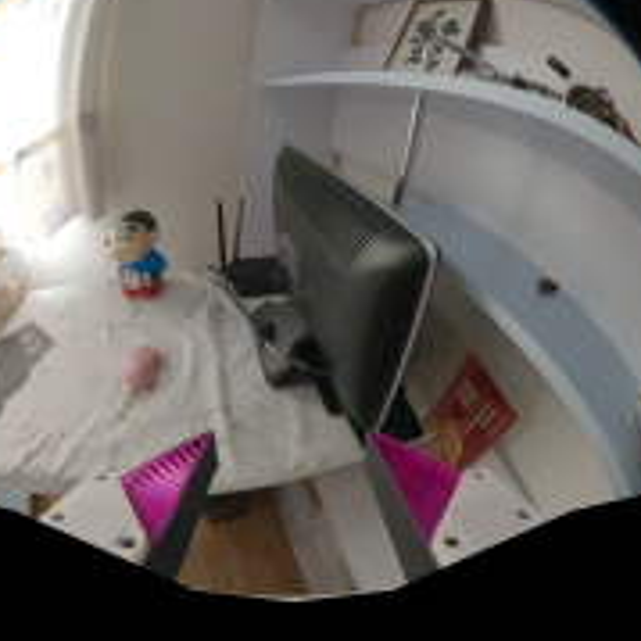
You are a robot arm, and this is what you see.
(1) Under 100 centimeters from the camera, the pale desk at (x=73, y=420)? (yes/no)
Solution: Yes.
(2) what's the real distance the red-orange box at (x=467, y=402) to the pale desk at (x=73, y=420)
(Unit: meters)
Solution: 0.771 meters.
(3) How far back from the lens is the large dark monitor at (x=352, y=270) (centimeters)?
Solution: 33.8 centimeters.
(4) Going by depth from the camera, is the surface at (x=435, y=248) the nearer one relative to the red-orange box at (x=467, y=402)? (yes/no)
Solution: Yes.
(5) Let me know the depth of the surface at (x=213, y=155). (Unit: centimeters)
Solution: 86.5 centimeters.
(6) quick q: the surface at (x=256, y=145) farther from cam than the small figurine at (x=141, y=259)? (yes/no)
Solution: Yes.
